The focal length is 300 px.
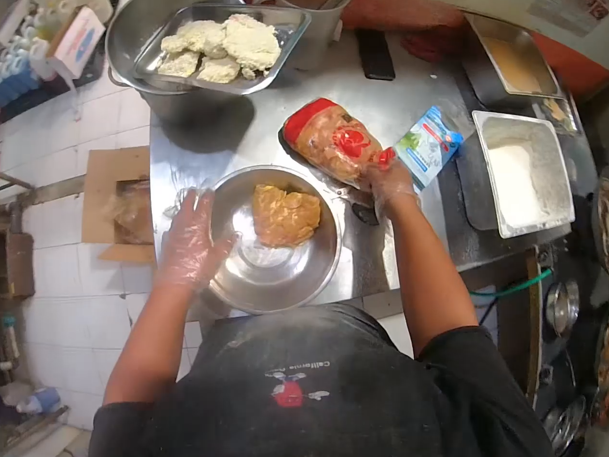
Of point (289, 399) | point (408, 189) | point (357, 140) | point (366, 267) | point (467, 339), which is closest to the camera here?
point (289, 399)

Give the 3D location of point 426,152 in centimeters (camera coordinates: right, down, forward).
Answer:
(27.8, -16.9, 61.1)

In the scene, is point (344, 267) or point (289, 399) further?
point (344, 267)

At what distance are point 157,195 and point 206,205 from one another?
0.578 feet

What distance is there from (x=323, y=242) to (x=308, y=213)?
0.060 meters

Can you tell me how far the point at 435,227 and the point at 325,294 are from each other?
0.956 feet

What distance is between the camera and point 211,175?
0.575 m

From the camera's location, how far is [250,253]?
0.570 metres

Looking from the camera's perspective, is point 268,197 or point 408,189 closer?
point 408,189

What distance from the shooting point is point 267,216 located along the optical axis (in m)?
0.536

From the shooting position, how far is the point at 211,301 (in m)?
0.540

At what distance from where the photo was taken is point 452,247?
625mm

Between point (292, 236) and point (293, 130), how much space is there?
0.684 ft

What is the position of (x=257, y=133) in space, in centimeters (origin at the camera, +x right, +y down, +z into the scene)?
(-9.7, -19.8, 59.2)

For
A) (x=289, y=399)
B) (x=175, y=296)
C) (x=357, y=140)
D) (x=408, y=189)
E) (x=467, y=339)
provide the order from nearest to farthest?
1. (x=289, y=399)
2. (x=467, y=339)
3. (x=175, y=296)
4. (x=408, y=189)
5. (x=357, y=140)

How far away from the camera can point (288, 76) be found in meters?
0.600

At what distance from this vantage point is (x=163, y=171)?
0.554 meters

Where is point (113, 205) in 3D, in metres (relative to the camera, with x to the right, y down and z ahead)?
(-0.729, -0.081, 0.956)

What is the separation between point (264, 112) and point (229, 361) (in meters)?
0.493

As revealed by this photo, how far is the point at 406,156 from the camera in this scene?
60.2 centimetres

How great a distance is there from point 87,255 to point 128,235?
1.641ft

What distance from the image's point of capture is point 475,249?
61.8cm

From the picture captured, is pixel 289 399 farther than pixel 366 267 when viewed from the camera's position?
No
